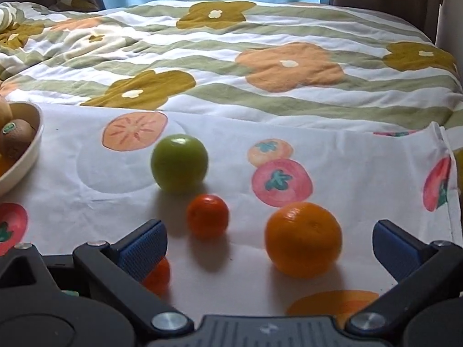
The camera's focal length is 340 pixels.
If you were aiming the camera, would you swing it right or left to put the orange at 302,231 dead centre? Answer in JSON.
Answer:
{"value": "right"}
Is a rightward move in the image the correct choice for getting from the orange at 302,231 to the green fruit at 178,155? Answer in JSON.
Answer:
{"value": "no"}
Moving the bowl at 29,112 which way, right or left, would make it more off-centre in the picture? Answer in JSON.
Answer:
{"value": "left"}
